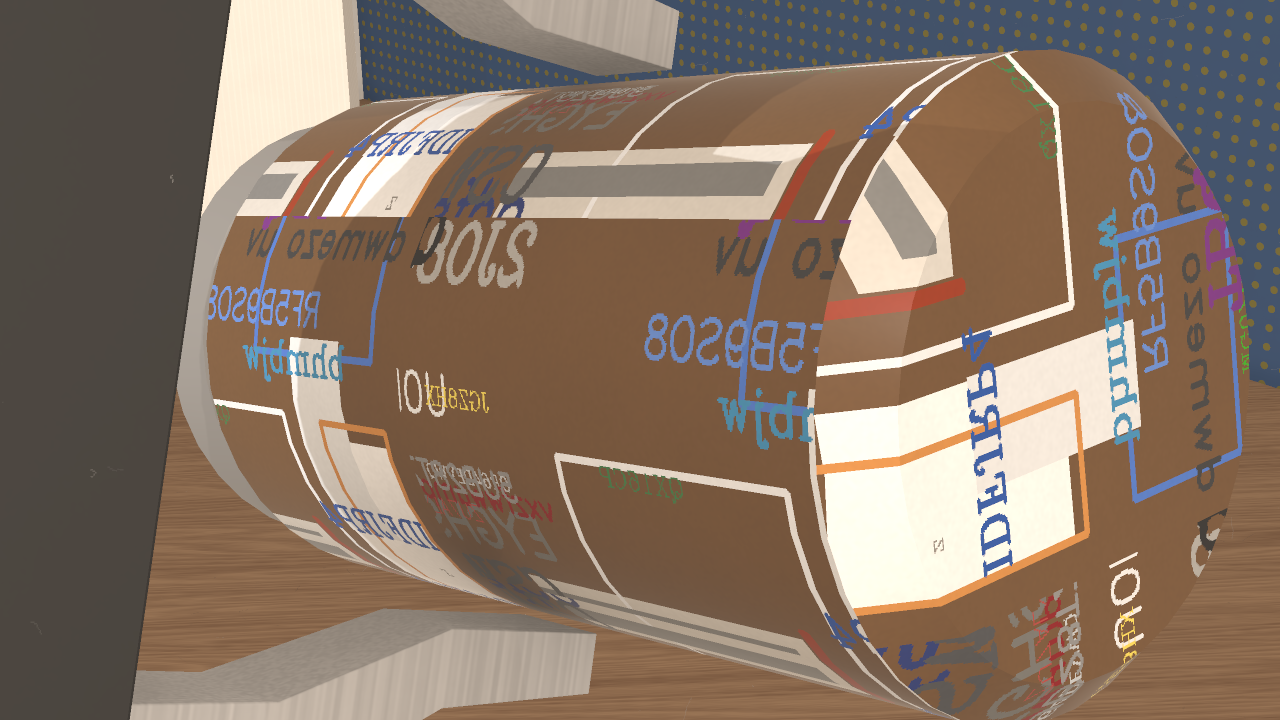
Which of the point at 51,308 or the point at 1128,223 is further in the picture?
the point at 1128,223

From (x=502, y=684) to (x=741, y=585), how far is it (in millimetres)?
50

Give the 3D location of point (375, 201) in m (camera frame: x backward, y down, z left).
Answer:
(-0.262, -0.022, 0.037)

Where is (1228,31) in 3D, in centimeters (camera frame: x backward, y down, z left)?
(-243.8, -42.6, -76.4)

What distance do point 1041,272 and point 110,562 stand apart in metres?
0.103

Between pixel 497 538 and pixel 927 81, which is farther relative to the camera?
pixel 497 538

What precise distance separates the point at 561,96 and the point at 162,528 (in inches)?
80.30

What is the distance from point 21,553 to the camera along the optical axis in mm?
183

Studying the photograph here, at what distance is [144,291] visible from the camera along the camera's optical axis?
0.190 m

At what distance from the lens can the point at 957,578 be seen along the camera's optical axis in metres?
0.199

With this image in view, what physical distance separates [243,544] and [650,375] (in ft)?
6.642

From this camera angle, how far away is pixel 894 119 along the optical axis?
0.657 feet

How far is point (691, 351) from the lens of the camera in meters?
0.205

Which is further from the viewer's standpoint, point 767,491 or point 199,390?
point 199,390

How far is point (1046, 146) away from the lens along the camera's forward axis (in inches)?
8.04

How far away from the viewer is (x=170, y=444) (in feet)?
7.929

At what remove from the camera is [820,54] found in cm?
296.6

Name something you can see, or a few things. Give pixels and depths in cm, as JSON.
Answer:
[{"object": "jar", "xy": [750, 364], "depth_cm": 19.8}]
